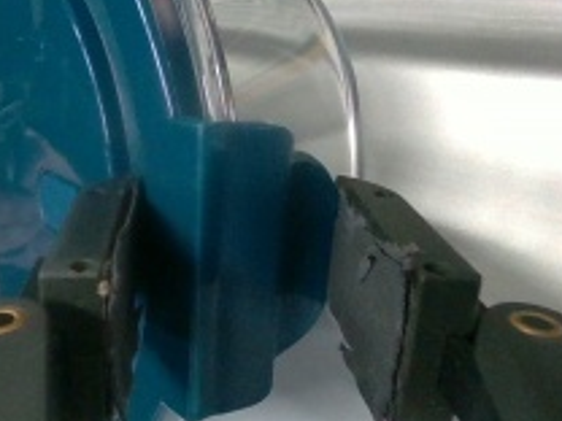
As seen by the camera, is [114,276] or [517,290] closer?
[114,276]

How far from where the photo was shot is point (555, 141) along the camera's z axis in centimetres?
16.4

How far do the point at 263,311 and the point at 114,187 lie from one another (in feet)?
0.099

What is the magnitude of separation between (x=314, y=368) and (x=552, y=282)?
0.211 feet

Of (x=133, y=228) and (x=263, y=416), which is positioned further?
(x=263, y=416)

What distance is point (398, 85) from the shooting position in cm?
19.9

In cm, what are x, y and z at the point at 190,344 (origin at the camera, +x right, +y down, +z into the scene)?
(-1.4, 2.0, 8.8)

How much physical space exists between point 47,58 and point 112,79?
0.129 ft

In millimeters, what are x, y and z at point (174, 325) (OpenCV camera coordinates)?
(-17, 18, 90)

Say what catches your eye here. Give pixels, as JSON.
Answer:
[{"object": "lid", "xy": [33, 66]}]

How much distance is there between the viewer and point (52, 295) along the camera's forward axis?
0.213 feet

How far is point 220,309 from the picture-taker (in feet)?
0.290

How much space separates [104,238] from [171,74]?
0.027m

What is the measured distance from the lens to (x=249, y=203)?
8.7cm

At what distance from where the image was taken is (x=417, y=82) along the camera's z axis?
0.196 m

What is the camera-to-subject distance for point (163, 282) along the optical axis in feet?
0.298

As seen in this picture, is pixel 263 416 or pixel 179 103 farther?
pixel 263 416

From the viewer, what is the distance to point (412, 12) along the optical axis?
21.7cm
